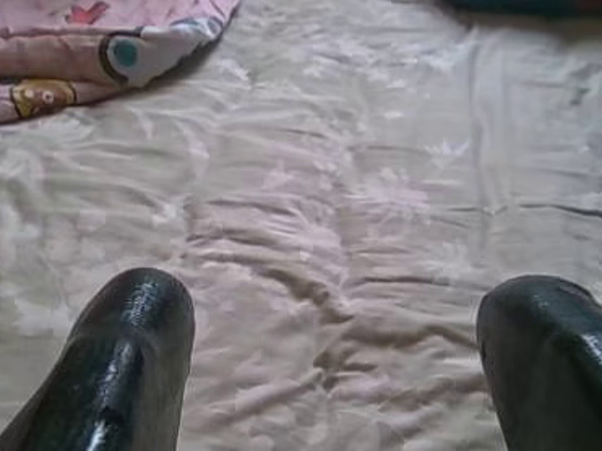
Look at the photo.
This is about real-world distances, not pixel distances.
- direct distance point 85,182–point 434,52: 20.8 inches
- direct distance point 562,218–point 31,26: 24.0 inches
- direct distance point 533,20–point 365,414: 31.6 inches
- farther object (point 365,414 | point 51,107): point 51,107
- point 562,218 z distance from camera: 25.5 inches
